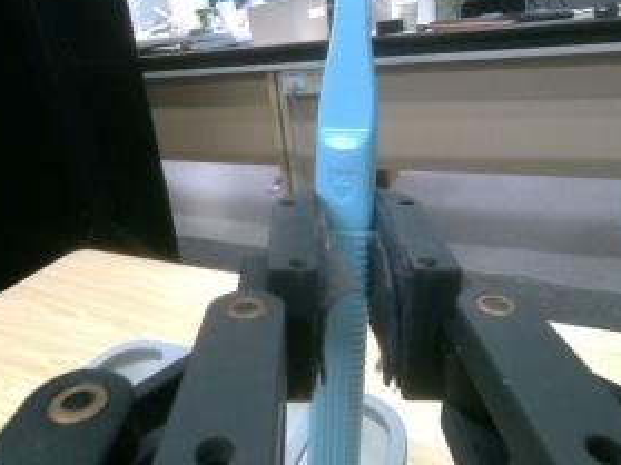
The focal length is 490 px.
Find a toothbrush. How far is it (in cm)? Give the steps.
Location: (346, 150)
Endpoints: (318, 197), (372, 198)
Apparent size = √((372 − 318)² + (198 − 197)²) = 54 px
Physical size ≈ 1.1 cm
Depth = focal length × physical size ÷ apparent size = 490 × 1.1 ÷ 54 = 10.0 cm
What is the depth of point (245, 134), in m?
1.780
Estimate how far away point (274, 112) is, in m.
1.682
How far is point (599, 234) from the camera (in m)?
1.775
